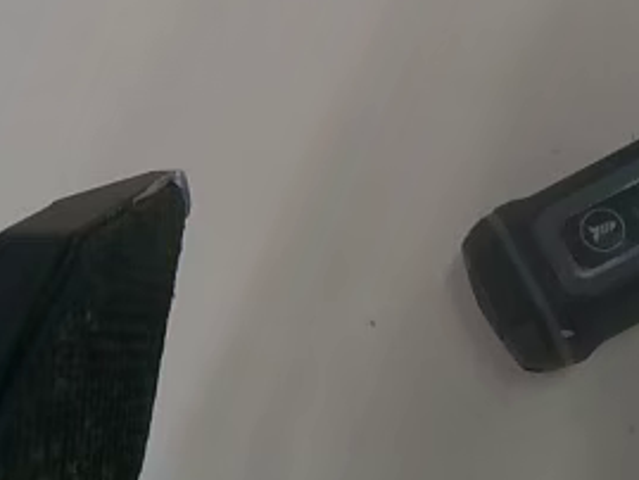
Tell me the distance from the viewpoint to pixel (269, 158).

Maybe 22.5cm.

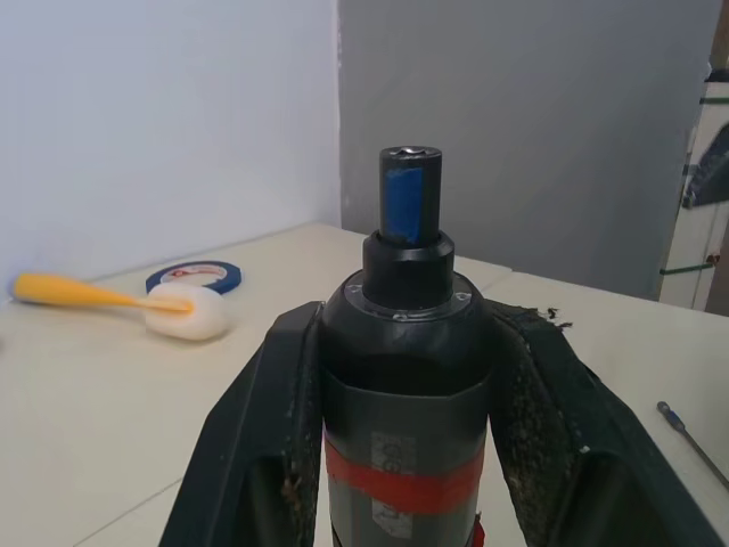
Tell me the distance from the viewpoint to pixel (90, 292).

Maybe 48.4cm.

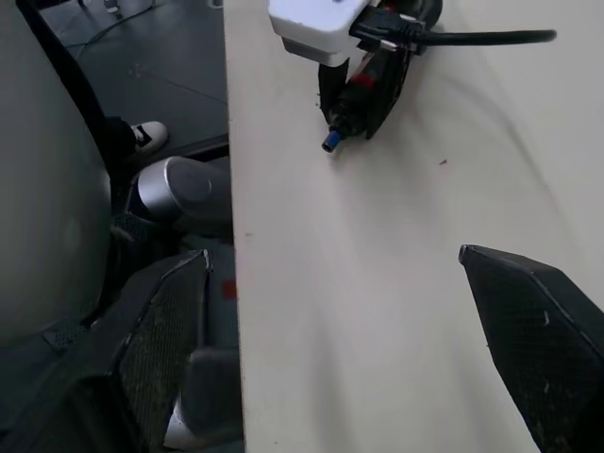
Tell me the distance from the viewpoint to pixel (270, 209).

Maybe 28.0cm.

